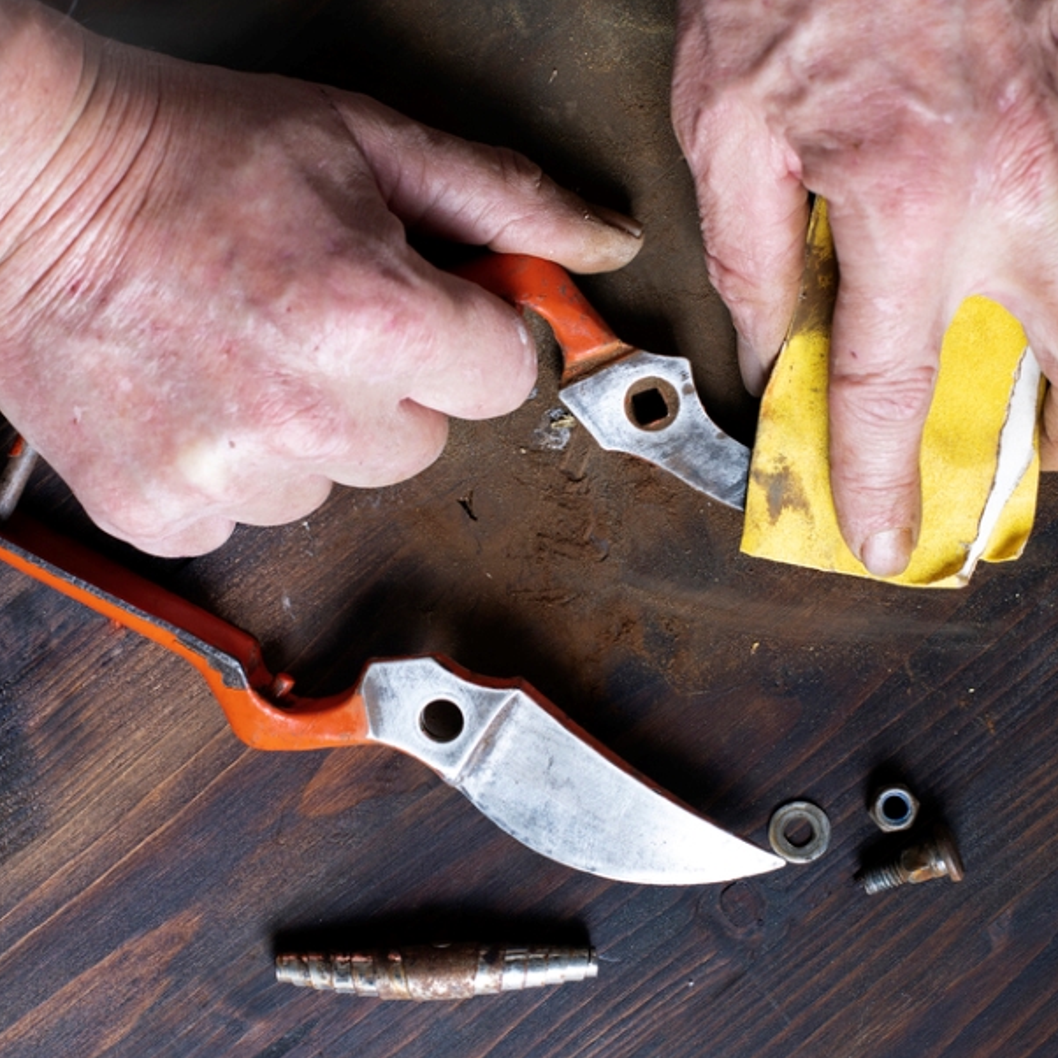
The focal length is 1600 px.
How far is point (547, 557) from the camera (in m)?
0.34
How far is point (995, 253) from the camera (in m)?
0.28
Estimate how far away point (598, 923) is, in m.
0.34
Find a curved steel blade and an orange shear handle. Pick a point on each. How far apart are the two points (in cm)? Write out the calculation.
Curved steel blade: at (545, 777), depth ≈ 31.9 cm
Orange shear handle: at (111, 598), depth ≈ 31.2 cm
Offset across the image ≈ 9.2 cm
Depth offset = 31.9 − 31.2 = 0.7 cm
Straight-line distance = √(offset across the image² + depth offset²) = √(9.2² + 0.7²) = 9.2 cm
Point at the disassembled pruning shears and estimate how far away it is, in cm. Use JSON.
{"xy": [389, 696], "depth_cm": 31.8}
